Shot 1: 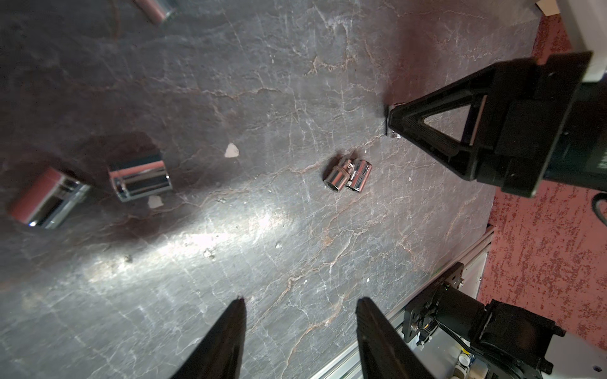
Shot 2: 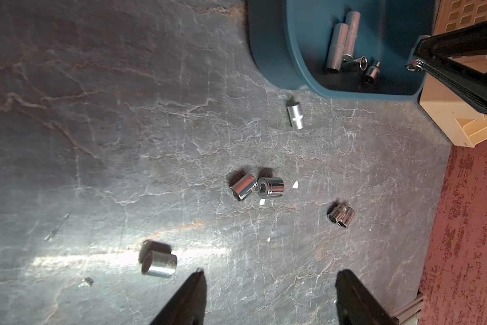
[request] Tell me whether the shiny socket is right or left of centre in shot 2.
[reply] Right
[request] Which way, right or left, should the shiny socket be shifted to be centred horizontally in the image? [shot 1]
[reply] Right
